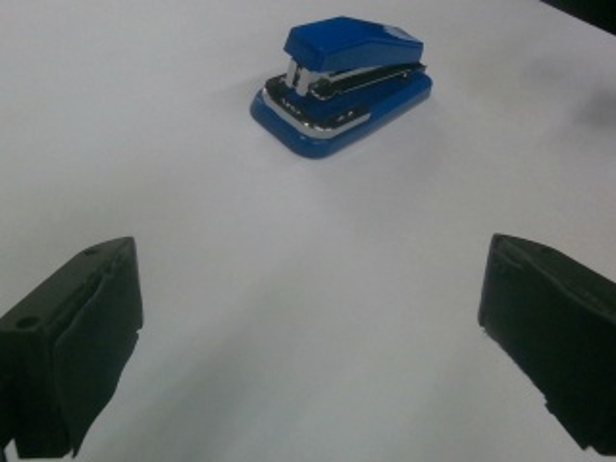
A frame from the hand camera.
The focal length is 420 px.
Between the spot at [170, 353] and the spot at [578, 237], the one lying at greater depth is the spot at [578, 237].
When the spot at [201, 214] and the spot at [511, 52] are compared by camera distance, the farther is the spot at [511, 52].
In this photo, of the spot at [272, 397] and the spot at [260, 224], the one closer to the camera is the spot at [272, 397].
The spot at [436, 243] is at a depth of 21.6 centimeters.
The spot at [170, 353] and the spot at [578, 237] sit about 22.9 centimeters from each other.
